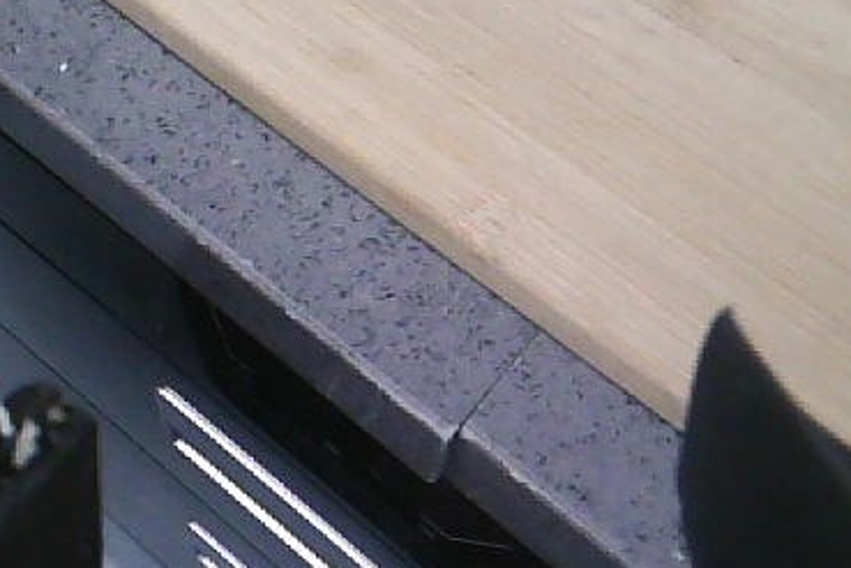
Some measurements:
<question>left/right distance from the fingertips to the wooden cutting board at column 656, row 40
Tell me briefly.</question>
<answer>Roughly 8.9 centimetres to the right.</answer>
<question>Would the hand remain short of the wooden cutting board following a 49 centimetres forward move along its axis? Yes or no?</question>
<answer>no</answer>
